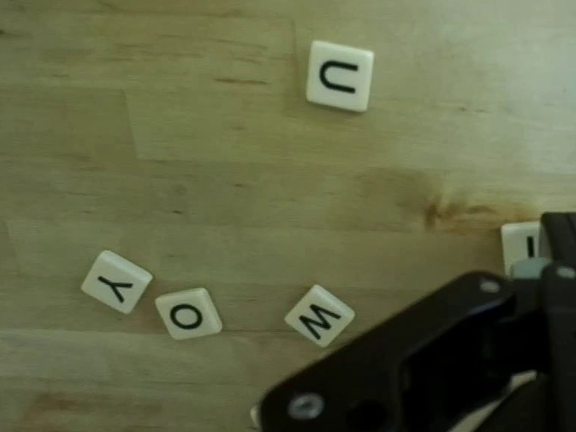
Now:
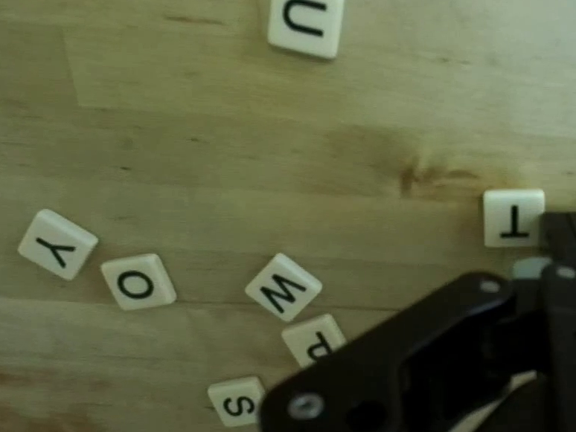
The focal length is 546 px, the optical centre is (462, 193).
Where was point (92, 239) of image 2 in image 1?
[147, 276]
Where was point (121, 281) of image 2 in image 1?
[173, 313]
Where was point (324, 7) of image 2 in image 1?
[356, 68]
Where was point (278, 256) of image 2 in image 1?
[315, 287]
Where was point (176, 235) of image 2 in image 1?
[222, 270]
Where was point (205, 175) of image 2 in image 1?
[249, 216]
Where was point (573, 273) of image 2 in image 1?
on the gripper
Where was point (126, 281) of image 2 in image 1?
[178, 313]
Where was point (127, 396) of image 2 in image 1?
[176, 418]
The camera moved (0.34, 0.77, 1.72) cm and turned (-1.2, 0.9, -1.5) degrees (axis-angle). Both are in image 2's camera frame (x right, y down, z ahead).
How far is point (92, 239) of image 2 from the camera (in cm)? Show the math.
Same point in image 1: (147, 276)
Lens distortion: small
Without the rotation = (147, 276) rotated by (1.2, -0.9, 1.5) degrees = (134, 257)
Parallax in x = 134 - 92 = 42 px
Pixels from centre = 134 - 462 = -328 px
Depth = (focal length * move right - pixels from centre * move ahead) / parallax = (546 * 0.34 - (-328) * 1.72) / 42 = (185.64 - (-564.16)) / 42 = 749.8 / 42 = 17.9 cm
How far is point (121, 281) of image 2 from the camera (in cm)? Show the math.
Same point in image 1: (173, 313)
Lens distortion: small
Without the rotation = (173, 313) rotated by (1.2, -0.9, 1.5) degrees = (160, 294)
Parallax in x = 160 - 121 = 39 px
Pixels from centre = 160 - 462 = -302 px
Depth = (focal length * move right - pixels from centre * move ahead) / parallax = (546 * 0.34 - (-302) * 1.72) / 39 = (185.64 - (-519.44)) / 39 = 705.08 / 39 = 18.1 cm
